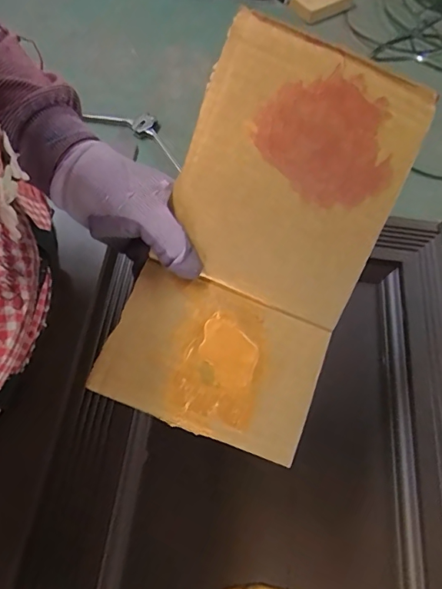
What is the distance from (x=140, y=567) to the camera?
18.81 inches

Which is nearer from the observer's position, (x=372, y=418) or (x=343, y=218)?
(x=343, y=218)

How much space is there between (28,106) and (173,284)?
0.168 metres

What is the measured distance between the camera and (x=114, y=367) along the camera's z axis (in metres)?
0.321

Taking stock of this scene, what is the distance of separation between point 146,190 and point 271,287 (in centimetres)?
12.1

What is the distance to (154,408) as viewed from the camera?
0.321m

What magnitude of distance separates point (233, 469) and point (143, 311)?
0.244 metres

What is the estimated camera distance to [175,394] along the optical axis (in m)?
0.324

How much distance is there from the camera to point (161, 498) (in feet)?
1.630

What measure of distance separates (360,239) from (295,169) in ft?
0.241

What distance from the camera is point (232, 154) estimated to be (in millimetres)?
325

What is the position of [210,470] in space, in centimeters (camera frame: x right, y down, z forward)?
(-1.2, 19.3, 49.4)

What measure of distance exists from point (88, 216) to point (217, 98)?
13.0cm

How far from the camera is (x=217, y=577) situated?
0.471 metres

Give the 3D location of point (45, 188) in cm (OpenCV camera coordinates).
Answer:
(-13.9, -8.4, 35.0)

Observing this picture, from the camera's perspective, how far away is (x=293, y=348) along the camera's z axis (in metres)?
0.347

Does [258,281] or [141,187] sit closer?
[141,187]

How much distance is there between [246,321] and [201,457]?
22.2 centimetres

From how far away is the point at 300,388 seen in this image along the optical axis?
340mm

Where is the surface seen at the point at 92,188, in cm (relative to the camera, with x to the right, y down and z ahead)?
(-9.1, -7.5, 31.4)

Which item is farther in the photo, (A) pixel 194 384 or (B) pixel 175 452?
(B) pixel 175 452
